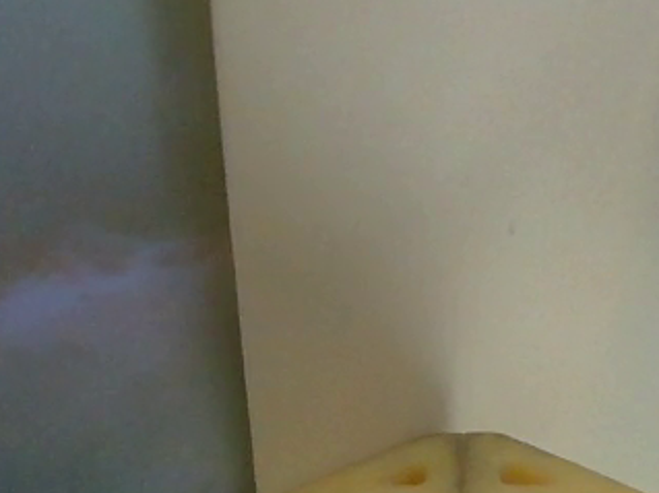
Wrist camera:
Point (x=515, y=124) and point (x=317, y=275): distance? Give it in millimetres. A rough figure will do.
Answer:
Between point (x=515, y=124) and point (x=317, y=275), the distance is 29 millimetres.
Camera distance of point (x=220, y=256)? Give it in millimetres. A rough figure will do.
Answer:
The camera is separated from point (x=220, y=256) by 71 millimetres.
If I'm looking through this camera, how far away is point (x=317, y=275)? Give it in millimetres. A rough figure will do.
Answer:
From the lens, point (x=317, y=275) is about 77 millimetres away.
